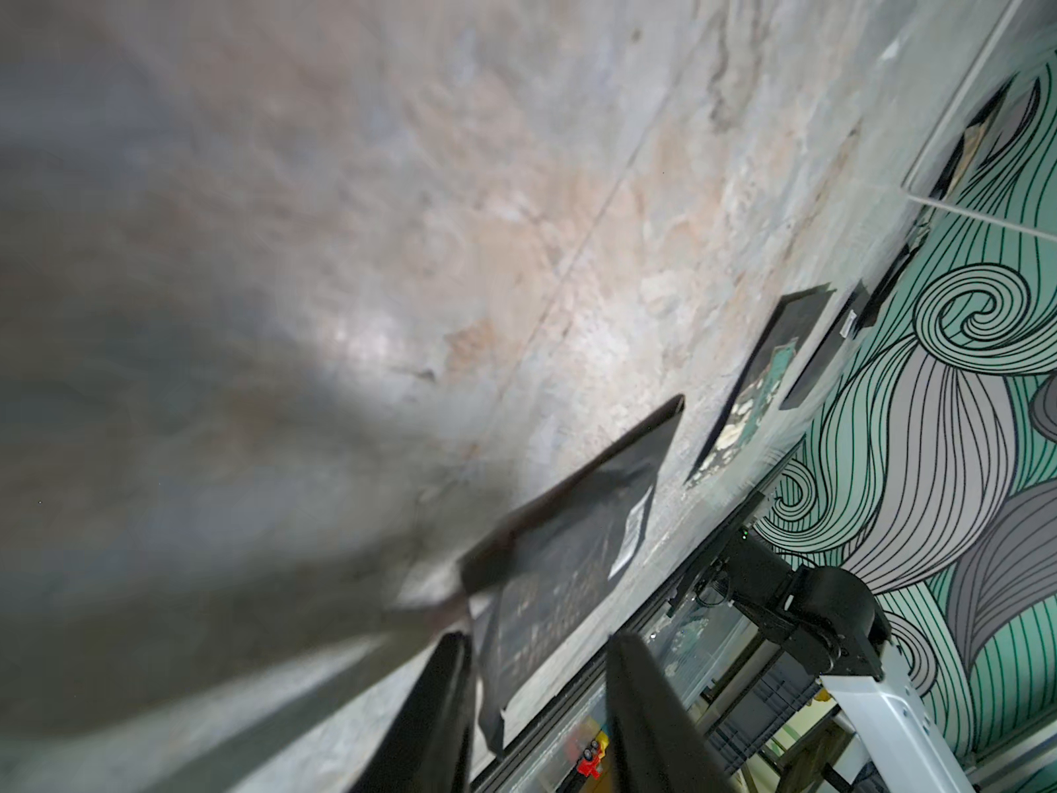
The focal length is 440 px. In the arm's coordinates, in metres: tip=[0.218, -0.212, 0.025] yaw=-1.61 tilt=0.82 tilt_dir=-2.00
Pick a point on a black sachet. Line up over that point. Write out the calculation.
Black sachet: pixel (575, 549)
Where the gripper would land: (507, 616)
Gap right in the picture ≈ 0.024 m
Gap up in the picture ≈ -0.002 m
Picture right, in the arm's axes = (cos(yaw), sin(yaw)) = (cos(-1.61), sin(-1.61)) = (-0.039, -0.999)
Picture up, in the arm's axes = (-sin(yaw), cos(yaw)) = (0.999, -0.039)
Move = gap right × picture right + gap up × picture up = 0.024 × (-0.039, -0.999) + (-0.002) × (0.999, -0.039) = (-0.003, -0.024) m
New position = tip + move = (0.218, -0.212) + (-0.003, -0.024) = (0.215, -0.236) m
Distance to move = √((-0.003)² + (-0.024)²) = 0.024 m
Lined up to begin with (within 0.02 m)? 0.024 ≥ 0.02, so no
